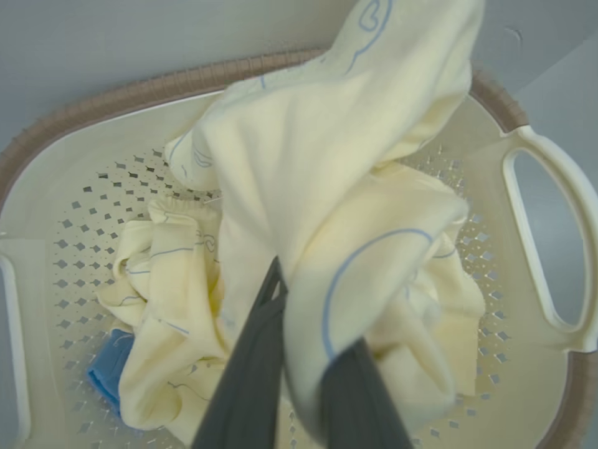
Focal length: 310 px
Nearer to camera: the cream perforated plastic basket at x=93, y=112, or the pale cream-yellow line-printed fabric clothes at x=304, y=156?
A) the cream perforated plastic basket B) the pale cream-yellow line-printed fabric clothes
B)
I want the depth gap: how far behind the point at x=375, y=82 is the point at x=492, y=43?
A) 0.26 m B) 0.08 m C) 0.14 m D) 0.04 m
B)
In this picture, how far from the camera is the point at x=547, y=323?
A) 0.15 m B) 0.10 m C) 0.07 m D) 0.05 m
A)
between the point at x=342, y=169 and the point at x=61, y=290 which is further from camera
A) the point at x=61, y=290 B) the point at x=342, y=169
A)
